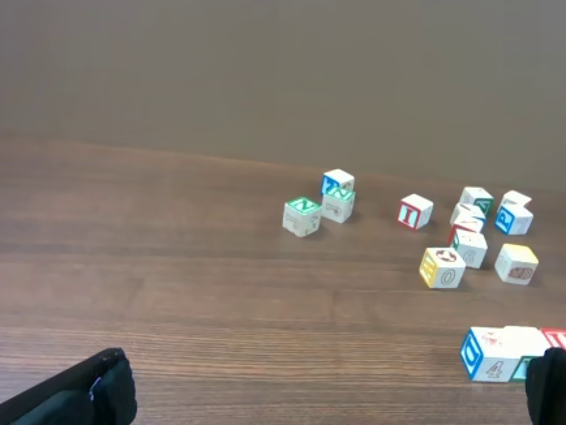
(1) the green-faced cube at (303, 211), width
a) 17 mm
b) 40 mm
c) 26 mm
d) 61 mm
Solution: b
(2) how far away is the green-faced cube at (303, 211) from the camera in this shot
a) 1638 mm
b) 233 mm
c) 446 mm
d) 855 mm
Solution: c
